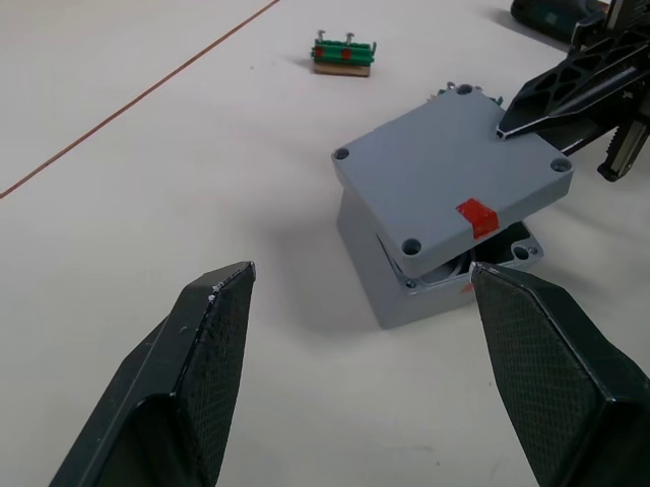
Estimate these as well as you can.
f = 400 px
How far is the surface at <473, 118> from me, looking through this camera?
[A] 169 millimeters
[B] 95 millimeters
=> [A]
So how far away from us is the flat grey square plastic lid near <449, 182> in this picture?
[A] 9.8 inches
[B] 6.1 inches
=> [B]
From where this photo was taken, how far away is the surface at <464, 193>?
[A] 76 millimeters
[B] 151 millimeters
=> [B]
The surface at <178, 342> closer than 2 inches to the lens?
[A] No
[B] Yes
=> [A]
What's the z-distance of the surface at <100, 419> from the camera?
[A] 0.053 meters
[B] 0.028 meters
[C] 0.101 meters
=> [A]
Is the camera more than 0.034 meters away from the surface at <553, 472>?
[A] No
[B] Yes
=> [B]
